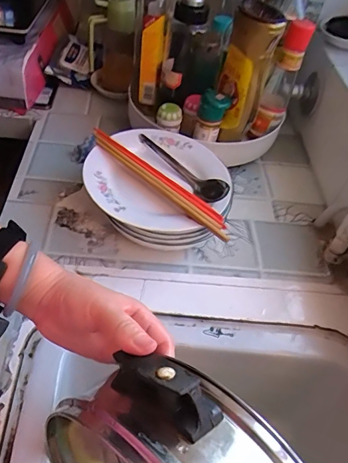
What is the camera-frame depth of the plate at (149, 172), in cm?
56.0
